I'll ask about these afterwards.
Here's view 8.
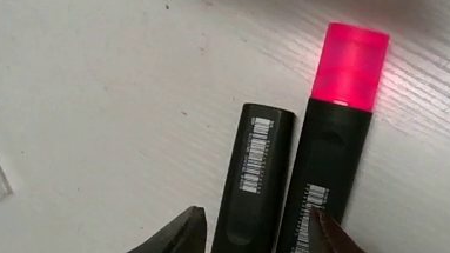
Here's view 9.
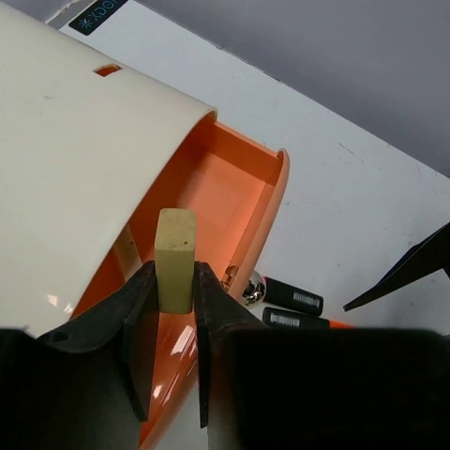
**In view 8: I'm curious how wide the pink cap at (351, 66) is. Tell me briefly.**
The pink cap at (351, 66): about 2.4 cm.

